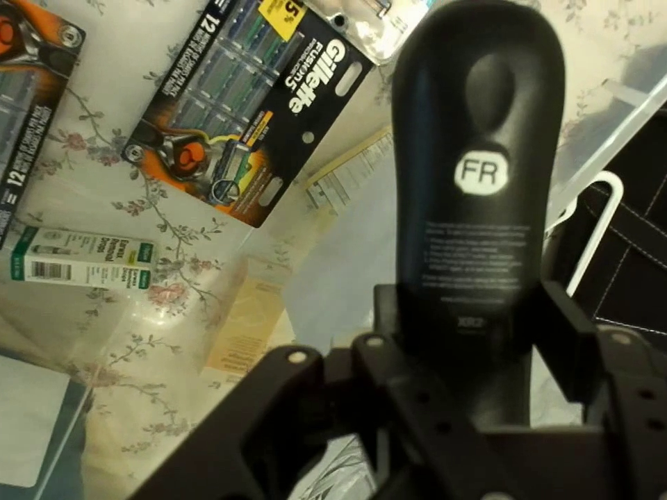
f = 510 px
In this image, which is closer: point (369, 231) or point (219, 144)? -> Point (369, 231)
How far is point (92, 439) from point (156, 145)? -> 358 mm
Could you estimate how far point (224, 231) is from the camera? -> 506 mm
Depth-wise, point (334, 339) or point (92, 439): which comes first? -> Point (334, 339)
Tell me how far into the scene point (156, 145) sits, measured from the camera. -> 436 mm
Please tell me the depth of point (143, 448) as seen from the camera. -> 613 mm
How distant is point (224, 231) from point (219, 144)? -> 95 mm
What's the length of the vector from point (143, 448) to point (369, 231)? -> 437 mm
